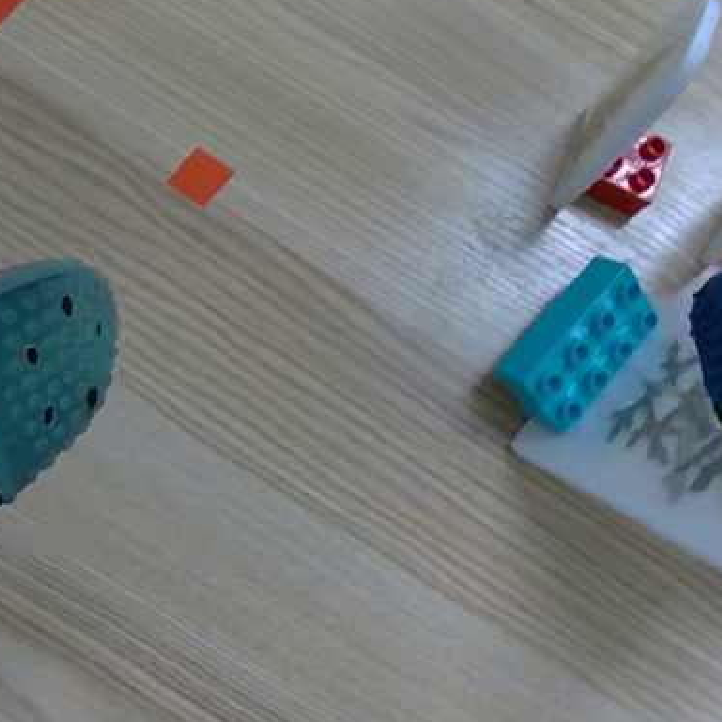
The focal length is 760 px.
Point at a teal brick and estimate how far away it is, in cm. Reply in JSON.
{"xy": [575, 346], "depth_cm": 28.2}
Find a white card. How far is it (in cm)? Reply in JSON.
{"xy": [648, 85], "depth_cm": 26.2}
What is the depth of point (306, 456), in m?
0.293
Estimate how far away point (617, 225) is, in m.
0.341
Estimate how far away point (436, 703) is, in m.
0.280
